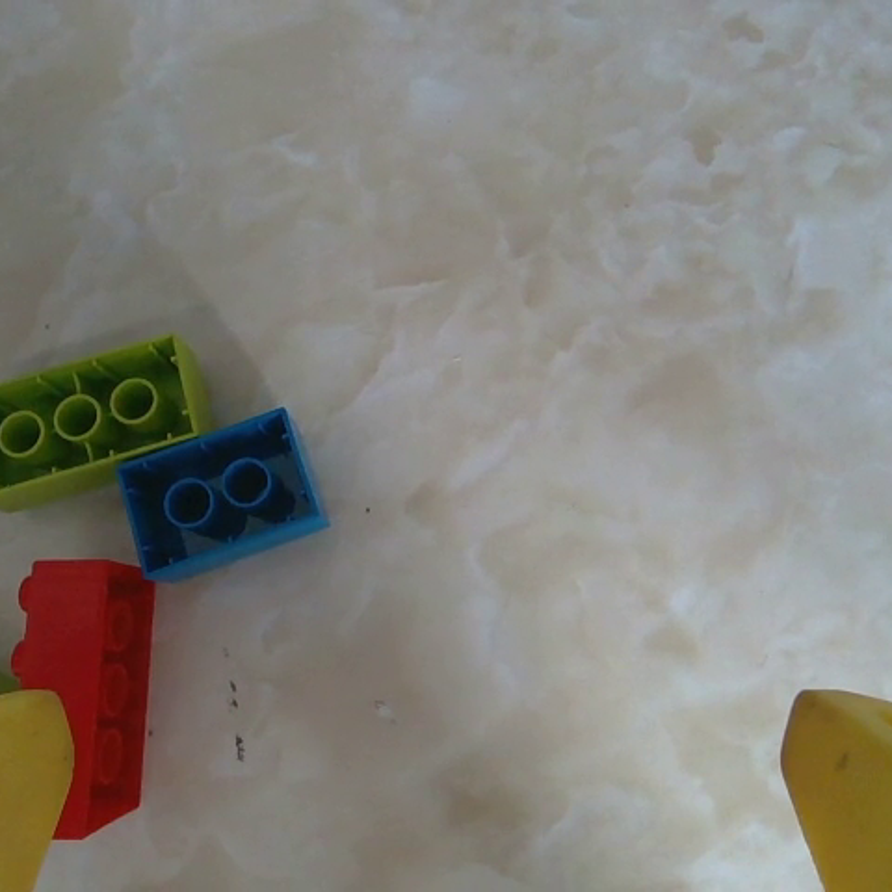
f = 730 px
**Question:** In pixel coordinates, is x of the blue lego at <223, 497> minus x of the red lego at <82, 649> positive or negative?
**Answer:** Positive

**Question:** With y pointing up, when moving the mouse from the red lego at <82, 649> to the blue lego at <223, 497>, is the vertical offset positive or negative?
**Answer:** Positive

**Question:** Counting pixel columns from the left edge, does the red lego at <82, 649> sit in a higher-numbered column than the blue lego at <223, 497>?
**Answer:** No

